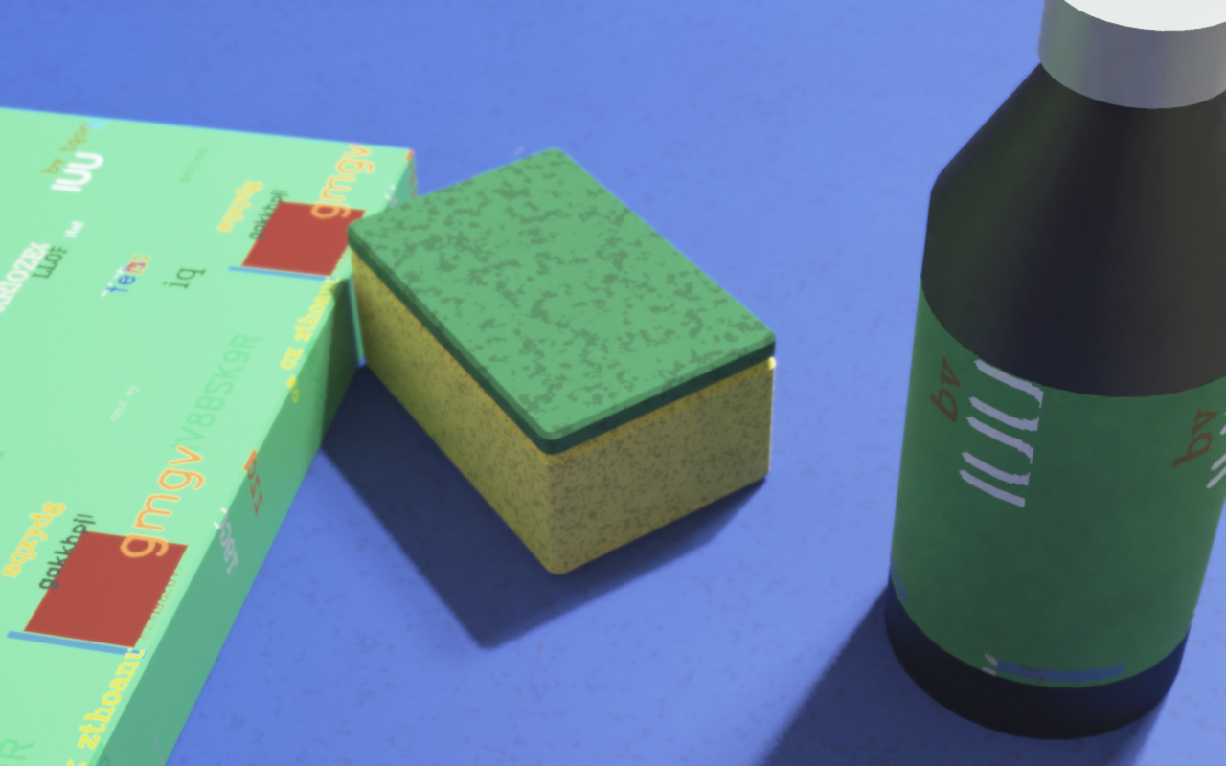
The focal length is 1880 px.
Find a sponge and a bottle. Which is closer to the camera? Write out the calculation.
Sponge: at (563, 355), depth ≈ 37.4 cm
Bottle: at (1070, 381), depth ≈ 29.4 cm
Comparison: 29.4 < 37.4
Closer: bottle
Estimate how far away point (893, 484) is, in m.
0.40
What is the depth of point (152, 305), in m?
0.41
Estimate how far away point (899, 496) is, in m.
0.35
